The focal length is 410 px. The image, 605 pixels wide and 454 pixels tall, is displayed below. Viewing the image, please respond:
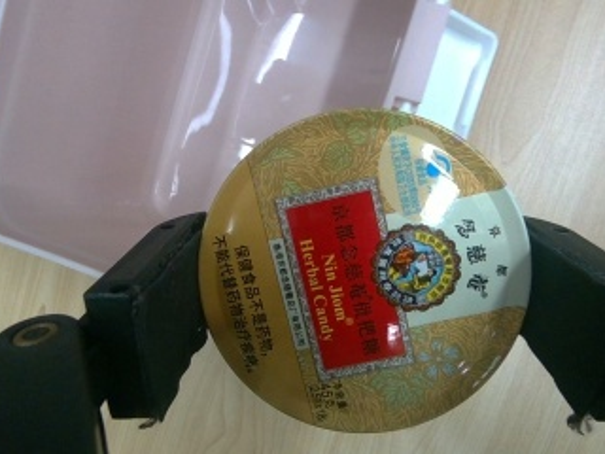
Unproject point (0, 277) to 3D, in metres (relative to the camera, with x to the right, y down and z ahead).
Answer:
(-0.229, 0.038, 0.320)

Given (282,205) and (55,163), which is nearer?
(282,205)

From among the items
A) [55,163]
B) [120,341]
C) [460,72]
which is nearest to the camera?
[120,341]

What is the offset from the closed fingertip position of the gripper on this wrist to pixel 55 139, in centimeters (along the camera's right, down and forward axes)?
(-13.3, -5.0, 8.8)

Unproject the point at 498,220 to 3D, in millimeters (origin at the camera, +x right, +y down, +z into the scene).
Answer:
(40, -1, 82)

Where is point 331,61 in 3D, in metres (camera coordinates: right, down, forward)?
(0.019, -0.106, 0.261)

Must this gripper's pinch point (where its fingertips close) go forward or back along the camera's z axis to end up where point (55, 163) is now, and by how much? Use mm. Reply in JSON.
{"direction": "forward", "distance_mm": 91}

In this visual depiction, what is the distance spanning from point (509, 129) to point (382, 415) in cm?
21.3

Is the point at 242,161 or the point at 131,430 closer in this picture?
the point at 242,161

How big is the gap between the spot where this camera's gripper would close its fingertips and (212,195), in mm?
185

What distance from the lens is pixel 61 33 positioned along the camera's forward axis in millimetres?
189

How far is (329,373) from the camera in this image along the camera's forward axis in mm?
88

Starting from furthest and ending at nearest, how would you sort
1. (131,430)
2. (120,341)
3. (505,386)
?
(131,430) → (505,386) → (120,341)

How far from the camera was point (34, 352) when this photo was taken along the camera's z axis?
0.204 feet

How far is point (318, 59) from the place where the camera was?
26.3cm

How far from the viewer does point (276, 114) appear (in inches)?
10.60

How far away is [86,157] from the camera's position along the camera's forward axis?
0.729 feet

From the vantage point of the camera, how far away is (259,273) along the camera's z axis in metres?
0.086

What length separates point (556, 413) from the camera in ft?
0.792

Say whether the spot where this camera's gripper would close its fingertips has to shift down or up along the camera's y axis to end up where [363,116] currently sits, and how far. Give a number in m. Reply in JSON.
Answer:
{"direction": "up", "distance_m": 0.030}

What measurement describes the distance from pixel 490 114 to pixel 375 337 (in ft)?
0.684

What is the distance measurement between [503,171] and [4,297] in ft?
1.206

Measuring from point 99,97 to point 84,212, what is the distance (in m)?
0.062

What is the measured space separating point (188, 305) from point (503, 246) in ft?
0.217

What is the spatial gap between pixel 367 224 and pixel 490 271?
0.091 feet

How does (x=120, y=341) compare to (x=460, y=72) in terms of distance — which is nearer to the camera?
(x=120, y=341)

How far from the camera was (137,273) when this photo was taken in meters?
0.072
